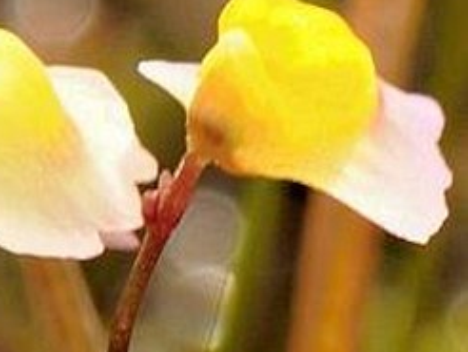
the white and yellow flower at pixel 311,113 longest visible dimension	0.01 m
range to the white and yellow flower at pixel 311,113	0.11 m
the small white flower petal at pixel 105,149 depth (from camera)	0.11 m
